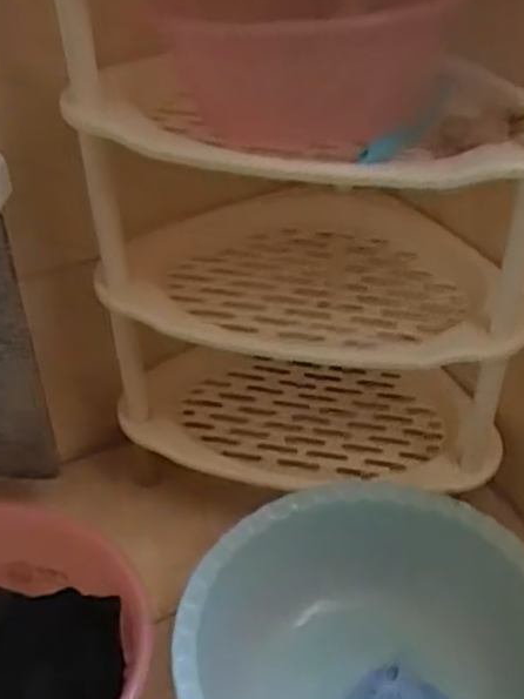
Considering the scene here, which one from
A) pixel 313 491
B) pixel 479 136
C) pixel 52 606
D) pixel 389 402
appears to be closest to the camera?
pixel 479 136

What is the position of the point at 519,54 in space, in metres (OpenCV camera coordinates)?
(0.257, -0.292, 0.803)

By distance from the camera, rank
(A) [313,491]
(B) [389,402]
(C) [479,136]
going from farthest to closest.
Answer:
(B) [389,402] > (A) [313,491] > (C) [479,136]

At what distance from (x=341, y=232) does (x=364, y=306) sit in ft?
0.58

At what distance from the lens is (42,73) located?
2.470ft

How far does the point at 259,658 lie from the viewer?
31.70 inches

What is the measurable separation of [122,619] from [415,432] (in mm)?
432

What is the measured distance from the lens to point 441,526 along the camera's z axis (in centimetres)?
84.8

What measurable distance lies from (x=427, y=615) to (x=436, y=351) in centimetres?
28.2

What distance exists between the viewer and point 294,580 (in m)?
0.85

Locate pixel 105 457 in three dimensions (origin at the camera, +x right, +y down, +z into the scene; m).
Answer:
(-0.208, 0.145, 1.076)

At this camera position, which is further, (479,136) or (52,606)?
(52,606)

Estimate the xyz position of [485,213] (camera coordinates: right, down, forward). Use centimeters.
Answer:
(28.3, -17.2, 101.1)

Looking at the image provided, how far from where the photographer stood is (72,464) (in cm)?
106.7

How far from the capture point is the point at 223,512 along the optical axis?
1.01 metres

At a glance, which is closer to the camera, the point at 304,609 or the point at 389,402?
the point at 304,609

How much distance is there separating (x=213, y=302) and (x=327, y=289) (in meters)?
0.13

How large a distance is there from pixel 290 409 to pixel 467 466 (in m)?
0.26

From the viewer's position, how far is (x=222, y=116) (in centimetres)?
88.1

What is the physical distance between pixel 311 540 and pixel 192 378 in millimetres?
325

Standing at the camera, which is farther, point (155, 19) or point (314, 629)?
point (314, 629)

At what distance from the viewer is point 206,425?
3.327ft

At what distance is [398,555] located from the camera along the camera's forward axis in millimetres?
849
